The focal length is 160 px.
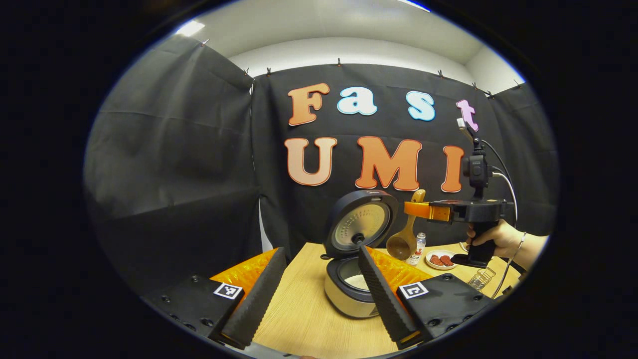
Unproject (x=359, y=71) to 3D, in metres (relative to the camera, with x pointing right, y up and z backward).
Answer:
(0.263, 0.811, -0.771)

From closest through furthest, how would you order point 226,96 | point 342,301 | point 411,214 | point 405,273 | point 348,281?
point 405,273 → point 411,214 → point 342,301 → point 348,281 → point 226,96

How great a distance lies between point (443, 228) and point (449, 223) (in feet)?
2.696

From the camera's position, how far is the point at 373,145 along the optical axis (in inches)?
30.93

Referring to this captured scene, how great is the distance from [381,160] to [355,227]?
0.503 m

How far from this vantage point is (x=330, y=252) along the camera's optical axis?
1.371 ft

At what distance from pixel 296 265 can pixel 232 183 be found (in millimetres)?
576

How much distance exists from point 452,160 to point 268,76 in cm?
140.4

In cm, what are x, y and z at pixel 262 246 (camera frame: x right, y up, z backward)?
(-40.5, -52.8, -100.6)

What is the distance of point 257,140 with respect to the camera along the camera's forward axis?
3.116 feet

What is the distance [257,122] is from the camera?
37.09 inches

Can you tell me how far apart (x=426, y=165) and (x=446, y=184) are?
0.186 metres

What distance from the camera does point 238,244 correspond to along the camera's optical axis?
769 mm

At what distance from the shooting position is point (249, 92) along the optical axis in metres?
0.906

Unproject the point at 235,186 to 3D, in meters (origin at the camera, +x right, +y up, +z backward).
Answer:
(-0.460, -0.029, -0.789)

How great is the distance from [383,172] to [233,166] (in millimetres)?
815

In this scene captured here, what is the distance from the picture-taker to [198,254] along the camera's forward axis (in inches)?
19.46

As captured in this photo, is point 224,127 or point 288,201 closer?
point 224,127

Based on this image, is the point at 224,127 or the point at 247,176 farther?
the point at 247,176

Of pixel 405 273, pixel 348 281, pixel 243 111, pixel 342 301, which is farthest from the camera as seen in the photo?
pixel 243 111

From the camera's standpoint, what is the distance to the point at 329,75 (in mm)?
815

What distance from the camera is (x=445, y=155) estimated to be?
27.63 inches

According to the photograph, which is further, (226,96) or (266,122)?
(266,122)
